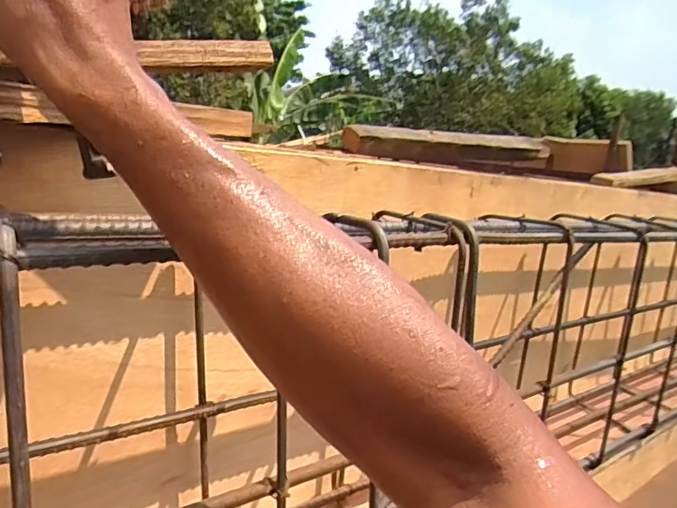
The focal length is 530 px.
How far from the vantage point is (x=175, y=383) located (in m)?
0.482

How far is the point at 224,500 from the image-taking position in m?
0.346

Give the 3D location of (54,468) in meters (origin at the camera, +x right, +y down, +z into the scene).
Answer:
(-0.233, 0.176, 0.431)

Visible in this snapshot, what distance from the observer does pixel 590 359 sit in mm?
1070

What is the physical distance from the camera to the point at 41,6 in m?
0.238

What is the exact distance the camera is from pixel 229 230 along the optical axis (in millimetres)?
239

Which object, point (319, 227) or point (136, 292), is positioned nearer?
point (319, 227)

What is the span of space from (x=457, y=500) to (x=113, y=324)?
1.054ft

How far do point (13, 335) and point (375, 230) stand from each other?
241mm

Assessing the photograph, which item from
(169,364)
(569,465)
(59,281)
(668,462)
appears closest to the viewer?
(569,465)

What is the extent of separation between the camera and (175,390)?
0.483 m

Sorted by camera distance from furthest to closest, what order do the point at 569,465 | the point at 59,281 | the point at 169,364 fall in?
the point at 169,364 > the point at 59,281 > the point at 569,465

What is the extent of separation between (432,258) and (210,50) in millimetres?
382

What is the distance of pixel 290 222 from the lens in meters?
0.247

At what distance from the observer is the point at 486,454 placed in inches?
8.52

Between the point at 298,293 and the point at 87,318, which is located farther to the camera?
the point at 87,318

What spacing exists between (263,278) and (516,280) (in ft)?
2.090

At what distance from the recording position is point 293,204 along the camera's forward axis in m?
0.258

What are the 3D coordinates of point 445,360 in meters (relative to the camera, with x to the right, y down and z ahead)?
(0.046, 0.046, 0.224)

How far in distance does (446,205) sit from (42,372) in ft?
1.534

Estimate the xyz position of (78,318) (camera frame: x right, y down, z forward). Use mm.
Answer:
(-206, 51, 416)

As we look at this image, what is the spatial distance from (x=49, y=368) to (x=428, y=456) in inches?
12.58

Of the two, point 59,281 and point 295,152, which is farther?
point 295,152
